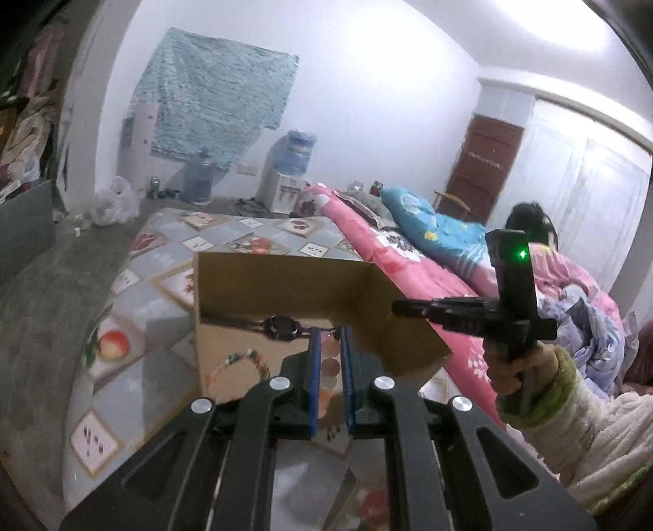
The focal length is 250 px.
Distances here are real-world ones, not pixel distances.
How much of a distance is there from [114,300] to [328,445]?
1.276 ft

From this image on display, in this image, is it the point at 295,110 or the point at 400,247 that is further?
the point at 295,110

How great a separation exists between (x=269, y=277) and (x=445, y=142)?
10.484 ft

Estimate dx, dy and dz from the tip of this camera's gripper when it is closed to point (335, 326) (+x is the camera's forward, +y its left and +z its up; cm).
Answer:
(31.1, -1.6, -5.7)

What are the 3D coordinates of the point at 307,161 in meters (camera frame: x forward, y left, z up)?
(2.051, 0.164, 0.998)

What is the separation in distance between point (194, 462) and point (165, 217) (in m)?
0.686

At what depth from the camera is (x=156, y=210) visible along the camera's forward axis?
1556mm

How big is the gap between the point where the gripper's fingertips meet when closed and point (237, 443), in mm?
82

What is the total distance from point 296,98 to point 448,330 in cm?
229.4

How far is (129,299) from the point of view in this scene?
1.035ft

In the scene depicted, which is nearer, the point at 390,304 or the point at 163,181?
the point at 390,304

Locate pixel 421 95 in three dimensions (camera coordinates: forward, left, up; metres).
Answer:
(2.131, -1.066, 2.007)

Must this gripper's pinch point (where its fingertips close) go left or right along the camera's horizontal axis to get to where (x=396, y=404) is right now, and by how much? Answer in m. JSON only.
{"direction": "right", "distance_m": 0.021}

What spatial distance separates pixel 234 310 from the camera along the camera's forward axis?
38.2cm

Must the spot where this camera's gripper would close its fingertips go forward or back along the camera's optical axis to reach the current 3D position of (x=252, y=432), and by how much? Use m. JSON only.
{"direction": "back", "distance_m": 0.073}

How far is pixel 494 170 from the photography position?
7.668 feet

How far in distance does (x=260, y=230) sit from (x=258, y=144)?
170.7 cm

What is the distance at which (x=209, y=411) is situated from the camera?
6.3 centimetres

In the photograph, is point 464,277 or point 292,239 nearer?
point 292,239

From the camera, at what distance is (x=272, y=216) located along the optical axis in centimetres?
212.0

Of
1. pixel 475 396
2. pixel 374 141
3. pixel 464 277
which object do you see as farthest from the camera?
pixel 374 141

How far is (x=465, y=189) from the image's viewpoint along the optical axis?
272.4 cm

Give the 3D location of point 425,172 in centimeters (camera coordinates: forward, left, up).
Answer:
(274.8, -121.6, 126.2)

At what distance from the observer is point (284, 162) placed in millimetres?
2031

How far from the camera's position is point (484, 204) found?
2501 mm

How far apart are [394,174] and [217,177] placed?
1.865m

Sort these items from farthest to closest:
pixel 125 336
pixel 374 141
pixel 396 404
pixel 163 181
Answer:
pixel 374 141
pixel 163 181
pixel 125 336
pixel 396 404
